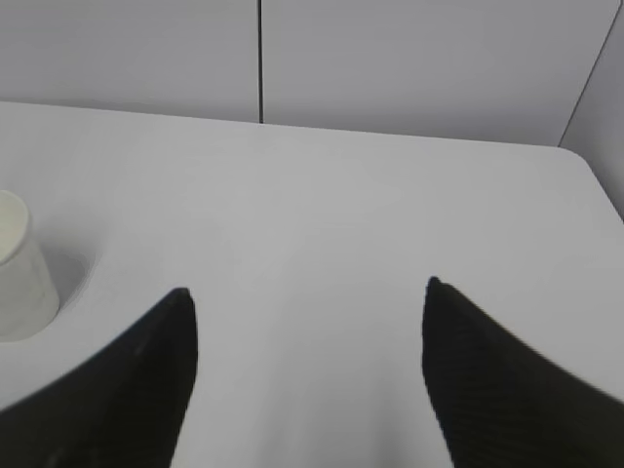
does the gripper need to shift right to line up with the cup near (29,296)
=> No
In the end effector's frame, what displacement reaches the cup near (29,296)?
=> 18.2 cm left / 10.7 cm down / 17.4 cm forward
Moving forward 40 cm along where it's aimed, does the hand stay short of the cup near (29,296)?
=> No
